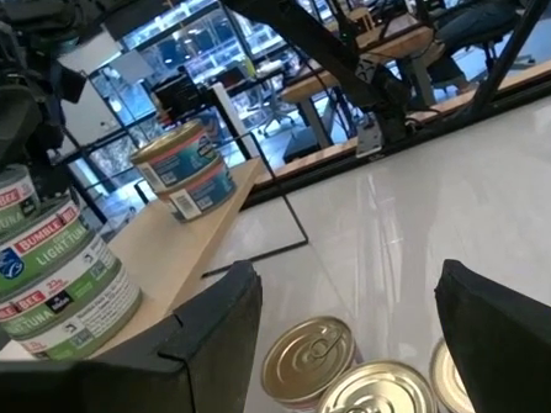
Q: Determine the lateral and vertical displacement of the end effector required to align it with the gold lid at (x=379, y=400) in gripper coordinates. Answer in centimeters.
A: right by 3.6 centimeters / down by 15.6 centimeters
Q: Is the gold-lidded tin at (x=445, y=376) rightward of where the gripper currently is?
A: yes
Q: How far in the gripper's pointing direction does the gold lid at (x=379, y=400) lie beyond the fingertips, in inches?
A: about 4.5 inches
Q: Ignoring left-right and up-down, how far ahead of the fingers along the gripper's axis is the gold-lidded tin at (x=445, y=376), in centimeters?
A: about 11.4 centimeters
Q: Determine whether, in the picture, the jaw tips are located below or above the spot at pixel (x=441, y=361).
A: above
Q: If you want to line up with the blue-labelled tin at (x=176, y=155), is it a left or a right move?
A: left
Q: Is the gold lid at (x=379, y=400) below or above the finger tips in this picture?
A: below
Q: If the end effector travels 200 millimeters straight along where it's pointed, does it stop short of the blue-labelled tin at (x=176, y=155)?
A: yes
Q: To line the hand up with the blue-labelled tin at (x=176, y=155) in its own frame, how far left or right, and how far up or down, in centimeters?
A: left by 14.6 centimeters / down by 2.6 centimeters
